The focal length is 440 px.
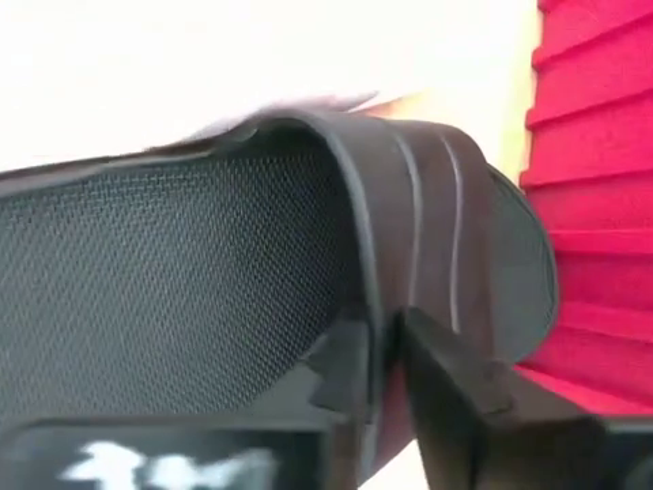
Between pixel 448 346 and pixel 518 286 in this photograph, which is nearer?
pixel 448 346

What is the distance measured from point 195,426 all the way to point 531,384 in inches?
2.02

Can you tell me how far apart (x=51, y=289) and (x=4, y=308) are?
1.1 cm

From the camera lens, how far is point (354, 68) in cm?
17.7

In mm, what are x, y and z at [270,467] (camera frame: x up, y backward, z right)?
(-18, -35, -4)

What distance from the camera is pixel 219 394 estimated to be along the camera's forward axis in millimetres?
124

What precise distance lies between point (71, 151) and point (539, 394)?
0.445ft

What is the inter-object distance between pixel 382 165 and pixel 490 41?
15.8 cm

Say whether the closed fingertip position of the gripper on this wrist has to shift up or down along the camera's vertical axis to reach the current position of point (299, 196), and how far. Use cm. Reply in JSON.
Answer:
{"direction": "up", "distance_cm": 3.3}

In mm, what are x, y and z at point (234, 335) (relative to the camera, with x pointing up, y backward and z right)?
(-25, -123, -26)

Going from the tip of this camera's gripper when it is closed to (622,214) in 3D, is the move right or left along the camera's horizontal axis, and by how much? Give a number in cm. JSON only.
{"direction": "right", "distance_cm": 10.1}

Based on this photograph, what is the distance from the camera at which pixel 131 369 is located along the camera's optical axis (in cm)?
11.7

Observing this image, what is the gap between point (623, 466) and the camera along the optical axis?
0.111 ft

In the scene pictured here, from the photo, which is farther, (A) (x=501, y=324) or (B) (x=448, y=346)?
(A) (x=501, y=324)

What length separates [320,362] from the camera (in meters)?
0.07

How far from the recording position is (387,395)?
0.09 m

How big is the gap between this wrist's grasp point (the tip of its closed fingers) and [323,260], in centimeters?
2.9

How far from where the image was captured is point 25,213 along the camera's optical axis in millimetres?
106

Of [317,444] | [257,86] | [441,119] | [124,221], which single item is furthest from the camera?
[441,119]

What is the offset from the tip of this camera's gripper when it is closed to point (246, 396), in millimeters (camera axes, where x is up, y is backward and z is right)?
(-24, -16, -36)

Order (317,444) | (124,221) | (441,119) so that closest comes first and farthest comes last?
(317,444) → (124,221) → (441,119)

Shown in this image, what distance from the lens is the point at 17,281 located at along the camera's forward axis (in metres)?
0.11

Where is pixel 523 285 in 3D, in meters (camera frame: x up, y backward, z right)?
(-0.017, -0.177, 0.081)

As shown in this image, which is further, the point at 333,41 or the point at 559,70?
the point at 559,70

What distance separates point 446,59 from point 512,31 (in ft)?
0.16

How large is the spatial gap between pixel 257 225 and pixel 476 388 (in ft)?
0.26

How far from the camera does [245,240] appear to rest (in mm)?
124
